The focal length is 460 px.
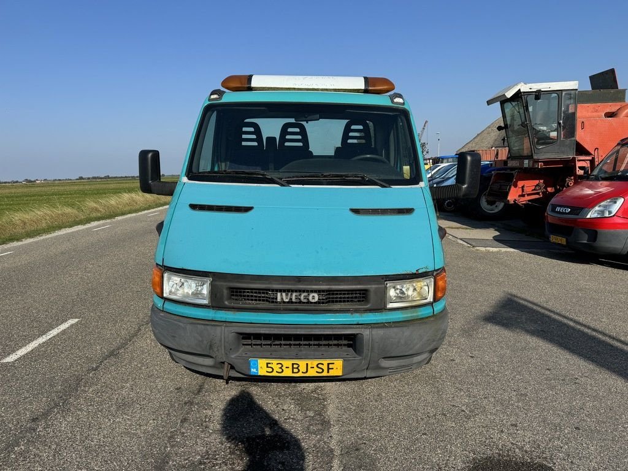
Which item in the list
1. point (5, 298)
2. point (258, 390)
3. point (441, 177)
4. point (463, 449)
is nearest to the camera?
point (463, 449)

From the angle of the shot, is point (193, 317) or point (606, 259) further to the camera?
point (606, 259)

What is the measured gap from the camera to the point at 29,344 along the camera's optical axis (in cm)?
425

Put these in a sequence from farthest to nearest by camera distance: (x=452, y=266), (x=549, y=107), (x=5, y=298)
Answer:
(x=549, y=107) > (x=452, y=266) > (x=5, y=298)

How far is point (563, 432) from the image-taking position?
9.30 ft

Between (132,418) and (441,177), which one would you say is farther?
(441,177)

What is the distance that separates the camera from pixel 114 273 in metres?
7.26

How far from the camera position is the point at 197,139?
3.87 meters

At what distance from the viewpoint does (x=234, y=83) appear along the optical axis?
4.18 m

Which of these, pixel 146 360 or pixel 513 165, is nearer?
pixel 146 360

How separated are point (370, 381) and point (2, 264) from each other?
7850 millimetres

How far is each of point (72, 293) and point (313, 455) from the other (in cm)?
478

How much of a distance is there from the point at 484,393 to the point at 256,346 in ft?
5.62

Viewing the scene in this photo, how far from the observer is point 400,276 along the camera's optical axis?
2.91m

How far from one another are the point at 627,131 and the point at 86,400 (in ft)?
43.8

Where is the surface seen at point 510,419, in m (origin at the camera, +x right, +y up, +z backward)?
(1.27, -1.19, -2.98)

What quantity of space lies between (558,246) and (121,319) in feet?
29.3

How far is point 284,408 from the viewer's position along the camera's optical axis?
3.09 m

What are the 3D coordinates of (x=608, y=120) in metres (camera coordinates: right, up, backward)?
(7.52, 2.94, -11.83)

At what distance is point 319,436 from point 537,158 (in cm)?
1110

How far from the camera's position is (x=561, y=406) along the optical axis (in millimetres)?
3145

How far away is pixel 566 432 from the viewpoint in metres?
2.83

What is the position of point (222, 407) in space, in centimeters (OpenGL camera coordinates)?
(-61, -115, -309)
